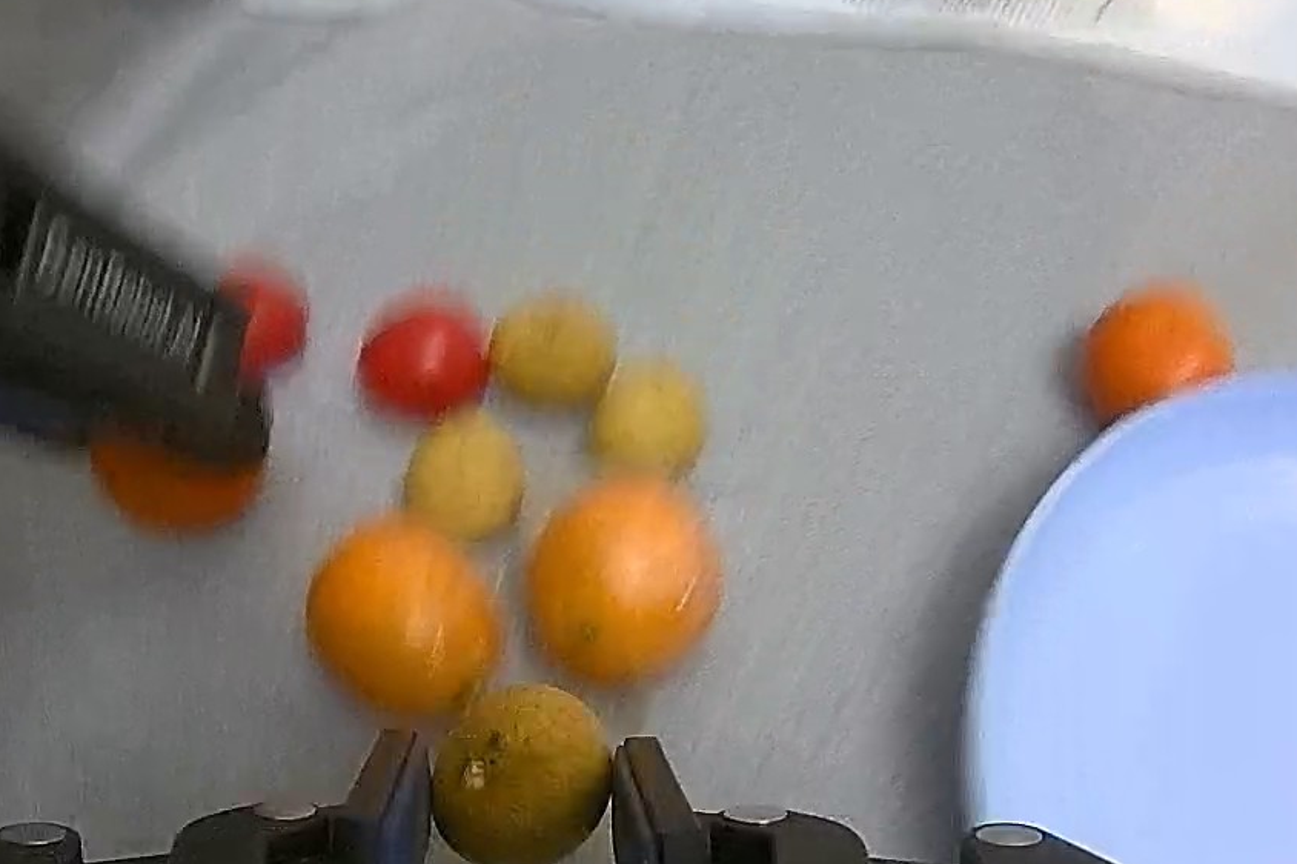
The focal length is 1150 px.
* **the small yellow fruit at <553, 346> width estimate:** 3.0 cm
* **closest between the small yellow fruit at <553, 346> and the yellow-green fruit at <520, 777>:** the yellow-green fruit
